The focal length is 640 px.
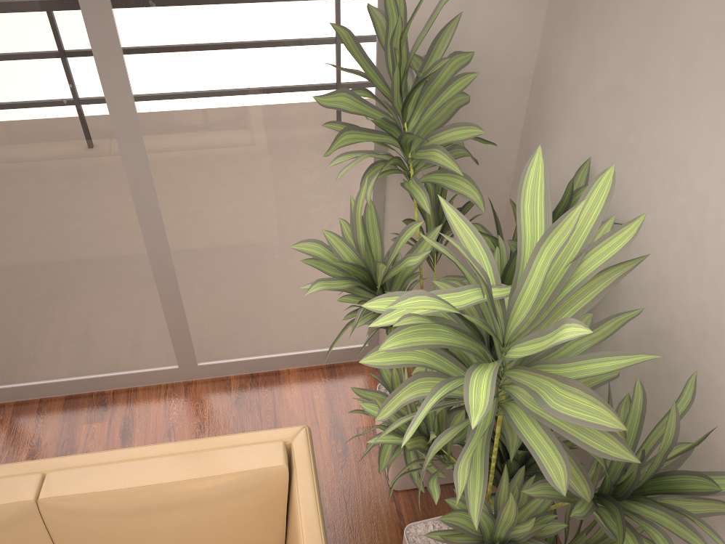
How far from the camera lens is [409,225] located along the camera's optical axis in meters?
2.05

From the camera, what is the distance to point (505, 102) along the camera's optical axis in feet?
9.04

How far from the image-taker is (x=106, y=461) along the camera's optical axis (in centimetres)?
213

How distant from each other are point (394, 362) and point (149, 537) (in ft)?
4.04

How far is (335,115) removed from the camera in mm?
2648

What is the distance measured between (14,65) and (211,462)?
1545 mm

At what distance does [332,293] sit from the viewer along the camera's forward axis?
10.6 feet

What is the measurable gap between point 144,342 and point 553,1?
93.5 inches

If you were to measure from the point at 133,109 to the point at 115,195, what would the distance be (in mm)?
398

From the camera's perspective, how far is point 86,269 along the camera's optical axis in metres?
2.89

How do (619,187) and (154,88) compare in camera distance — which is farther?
(154,88)

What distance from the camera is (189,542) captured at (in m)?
2.13

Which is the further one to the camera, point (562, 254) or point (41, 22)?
point (41, 22)

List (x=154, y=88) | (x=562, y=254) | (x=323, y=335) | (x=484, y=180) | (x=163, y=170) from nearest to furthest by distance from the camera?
(x=562, y=254) < (x=154, y=88) < (x=163, y=170) < (x=484, y=180) < (x=323, y=335)

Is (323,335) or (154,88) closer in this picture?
(154,88)

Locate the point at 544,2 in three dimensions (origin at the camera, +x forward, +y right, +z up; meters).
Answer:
(2.53, 0.69, 1.01)

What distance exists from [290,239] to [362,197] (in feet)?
3.44

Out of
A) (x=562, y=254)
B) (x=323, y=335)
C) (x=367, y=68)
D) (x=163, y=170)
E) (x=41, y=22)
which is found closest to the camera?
(x=562, y=254)

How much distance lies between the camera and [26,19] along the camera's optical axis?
7.34ft

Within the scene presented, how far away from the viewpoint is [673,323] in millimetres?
1874

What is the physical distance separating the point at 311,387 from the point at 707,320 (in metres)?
2.15

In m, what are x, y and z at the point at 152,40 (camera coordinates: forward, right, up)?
(2.35, -0.74, 0.81)

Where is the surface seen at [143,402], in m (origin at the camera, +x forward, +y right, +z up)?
(3.33, -1.16, -0.69)
